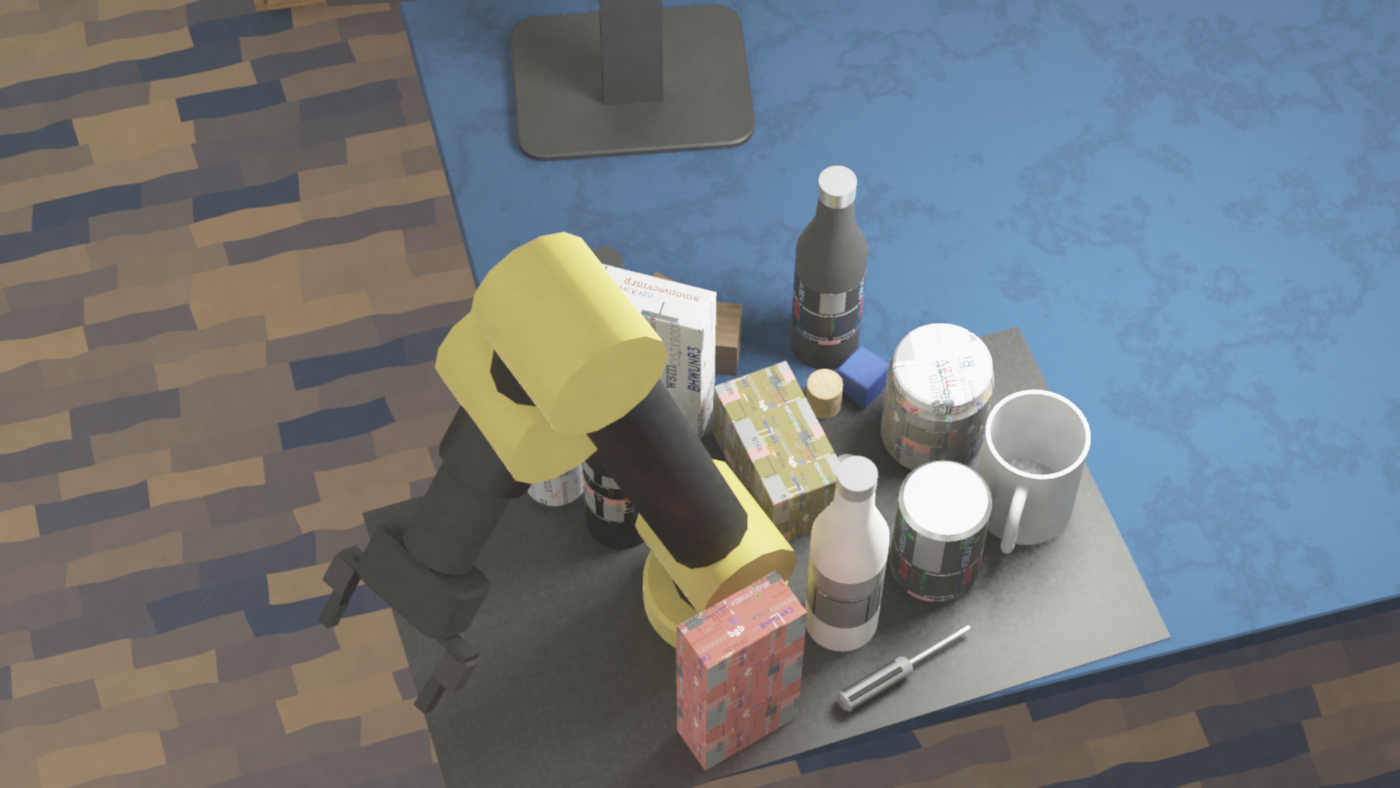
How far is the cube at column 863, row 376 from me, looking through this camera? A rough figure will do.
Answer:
about 2.1 m
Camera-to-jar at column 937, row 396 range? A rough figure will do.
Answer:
about 2.0 m
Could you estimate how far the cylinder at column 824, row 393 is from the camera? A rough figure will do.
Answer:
about 2.1 m
